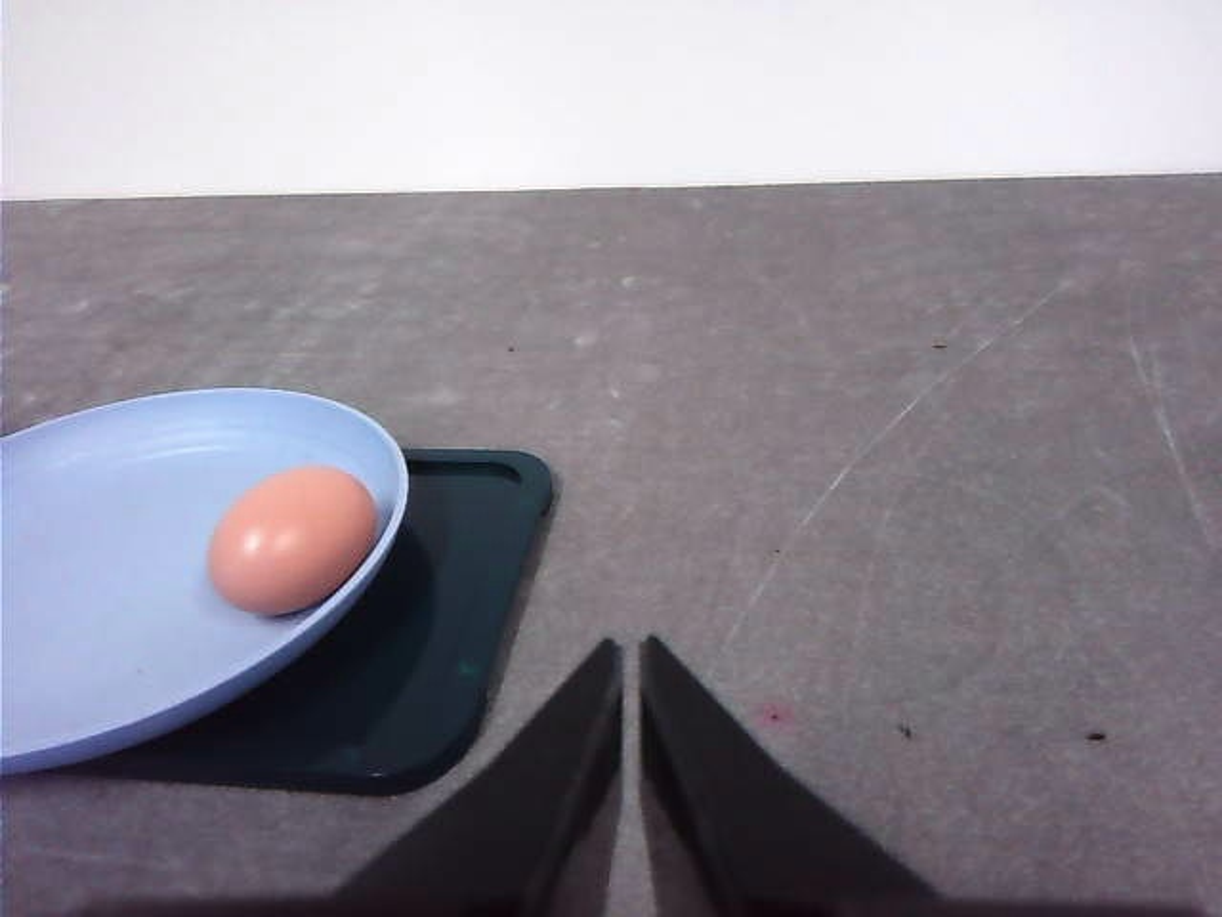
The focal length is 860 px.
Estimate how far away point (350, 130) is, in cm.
69.9
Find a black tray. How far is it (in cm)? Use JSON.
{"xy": [379, 707], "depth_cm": 26.3}
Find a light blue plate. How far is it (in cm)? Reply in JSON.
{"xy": [125, 648], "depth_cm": 28.6}
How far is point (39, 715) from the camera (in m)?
0.26
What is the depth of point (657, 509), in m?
0.35
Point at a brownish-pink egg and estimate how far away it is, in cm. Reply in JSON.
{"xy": [294, 535], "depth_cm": 27.6}
